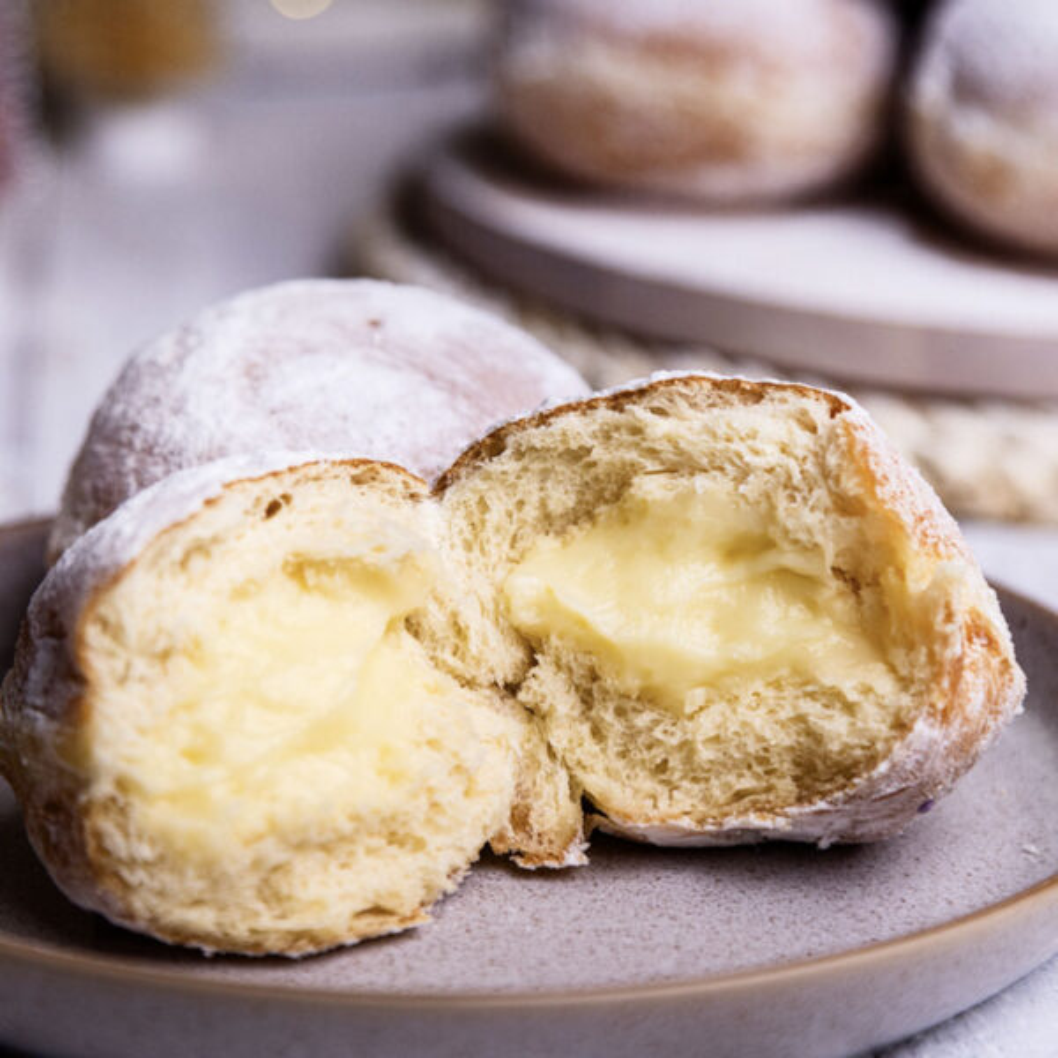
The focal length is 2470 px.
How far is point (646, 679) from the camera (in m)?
0.354
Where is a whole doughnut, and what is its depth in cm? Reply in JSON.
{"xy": [309, 385], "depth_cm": 39.5}
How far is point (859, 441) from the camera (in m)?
0.341
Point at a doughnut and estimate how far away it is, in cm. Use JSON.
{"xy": [725, 609], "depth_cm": 35.2}
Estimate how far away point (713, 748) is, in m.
0.352
